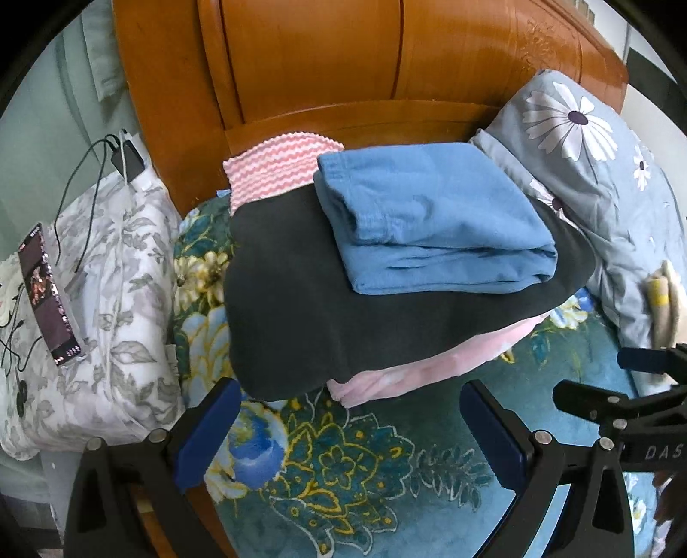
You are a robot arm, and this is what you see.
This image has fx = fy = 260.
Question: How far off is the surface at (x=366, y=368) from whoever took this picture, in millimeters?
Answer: About 177 millimeters.

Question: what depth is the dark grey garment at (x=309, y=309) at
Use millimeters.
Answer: About 165 millimeters.

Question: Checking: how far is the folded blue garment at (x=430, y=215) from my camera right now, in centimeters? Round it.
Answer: About 17 centimeters.

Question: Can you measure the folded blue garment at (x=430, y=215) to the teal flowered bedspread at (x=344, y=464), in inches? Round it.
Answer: About 9 inches.

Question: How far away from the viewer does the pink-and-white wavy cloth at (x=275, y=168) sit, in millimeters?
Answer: About 366 millimeters.

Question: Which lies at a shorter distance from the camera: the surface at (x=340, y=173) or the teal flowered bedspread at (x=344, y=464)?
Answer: The surface at (x=340, y=173).

